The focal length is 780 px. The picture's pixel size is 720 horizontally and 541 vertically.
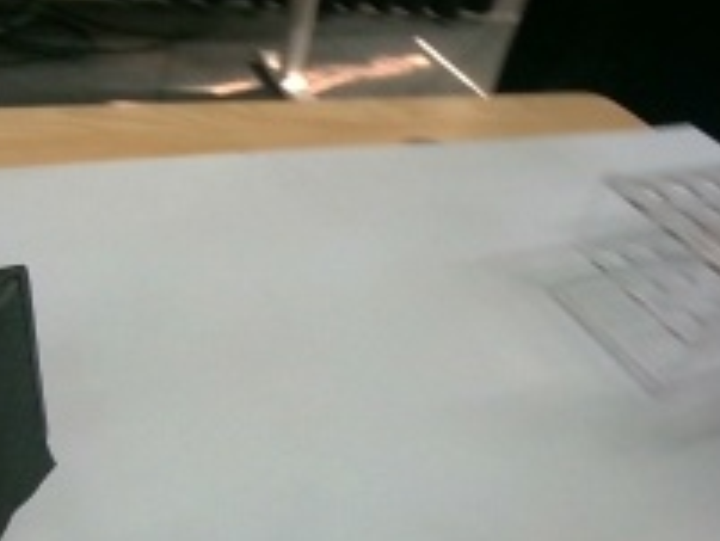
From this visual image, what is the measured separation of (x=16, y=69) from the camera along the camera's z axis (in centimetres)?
170.8

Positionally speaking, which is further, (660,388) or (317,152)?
(317,152)

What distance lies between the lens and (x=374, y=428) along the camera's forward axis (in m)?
0.305

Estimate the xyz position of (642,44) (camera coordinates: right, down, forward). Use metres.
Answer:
(0.536, -0.428, 1.482)

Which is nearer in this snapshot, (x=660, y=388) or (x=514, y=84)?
(x=660, y=388)

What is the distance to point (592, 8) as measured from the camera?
1484 millimetres

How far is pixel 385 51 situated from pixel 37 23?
955 mm

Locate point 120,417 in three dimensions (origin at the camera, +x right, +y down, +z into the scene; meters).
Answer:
(-0.087, 0.053, 0.279)

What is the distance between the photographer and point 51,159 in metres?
0.431

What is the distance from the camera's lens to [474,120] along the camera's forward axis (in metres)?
0.609

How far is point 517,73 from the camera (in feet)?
5.325

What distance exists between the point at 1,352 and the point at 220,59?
2020 mm

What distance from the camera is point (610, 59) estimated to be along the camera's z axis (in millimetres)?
1514

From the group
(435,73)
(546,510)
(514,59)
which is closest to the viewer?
(546,510)

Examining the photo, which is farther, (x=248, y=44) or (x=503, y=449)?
(x=248, y=44)

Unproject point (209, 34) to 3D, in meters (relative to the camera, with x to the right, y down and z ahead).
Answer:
(-0.407, -0.639, 2.094)

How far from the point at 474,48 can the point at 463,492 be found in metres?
2.358

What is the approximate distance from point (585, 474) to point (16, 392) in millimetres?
272

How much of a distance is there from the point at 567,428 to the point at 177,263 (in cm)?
18.7

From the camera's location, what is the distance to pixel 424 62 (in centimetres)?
230.2

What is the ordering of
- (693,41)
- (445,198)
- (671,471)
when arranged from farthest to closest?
(693,41) > (445,198) > (671,471)

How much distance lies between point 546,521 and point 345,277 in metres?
0.147

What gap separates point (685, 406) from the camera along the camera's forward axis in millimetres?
360
